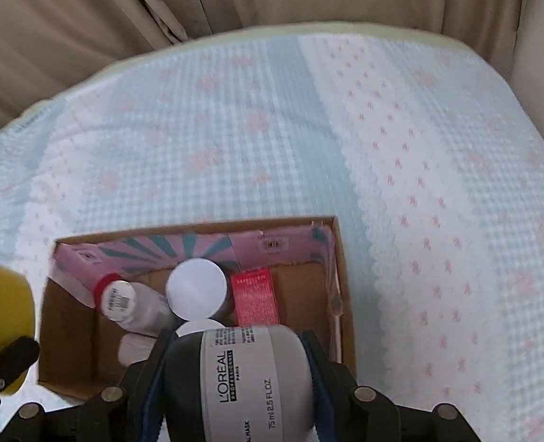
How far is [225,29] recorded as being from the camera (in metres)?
0.654

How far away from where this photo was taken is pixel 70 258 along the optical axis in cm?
26.1

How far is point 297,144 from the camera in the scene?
0.376 meters

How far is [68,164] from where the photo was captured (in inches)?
16.51

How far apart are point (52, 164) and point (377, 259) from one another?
553 mm

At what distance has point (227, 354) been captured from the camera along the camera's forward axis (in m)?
0.084

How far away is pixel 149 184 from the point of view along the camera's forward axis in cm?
37.2

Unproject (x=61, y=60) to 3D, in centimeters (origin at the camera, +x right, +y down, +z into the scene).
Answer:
(-53.2, -45.9, 54.6)

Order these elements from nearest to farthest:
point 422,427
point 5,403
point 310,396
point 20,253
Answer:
point 422,427 → point 310,396 → point 5,403 → point 20,253

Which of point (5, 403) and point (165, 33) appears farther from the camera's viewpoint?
point (165, 33)

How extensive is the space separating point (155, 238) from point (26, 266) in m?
0.293

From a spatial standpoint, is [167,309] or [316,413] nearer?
[316,413]

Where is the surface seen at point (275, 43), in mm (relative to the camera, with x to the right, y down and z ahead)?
(18, -348, 500)

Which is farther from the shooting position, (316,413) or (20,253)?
(20,253)

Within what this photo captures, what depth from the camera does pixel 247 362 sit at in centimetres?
8.2

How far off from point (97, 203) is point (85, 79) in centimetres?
51.2

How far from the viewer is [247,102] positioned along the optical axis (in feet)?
1.389

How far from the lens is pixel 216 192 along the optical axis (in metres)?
0.354

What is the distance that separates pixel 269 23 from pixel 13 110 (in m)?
0.816

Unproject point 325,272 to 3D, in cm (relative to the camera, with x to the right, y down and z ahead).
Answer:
(5.3, 5.0, 28.4)

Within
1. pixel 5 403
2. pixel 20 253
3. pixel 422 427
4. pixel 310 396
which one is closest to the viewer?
pixel 422 427

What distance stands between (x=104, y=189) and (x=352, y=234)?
1.132ft

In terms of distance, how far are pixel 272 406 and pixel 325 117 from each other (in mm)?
387
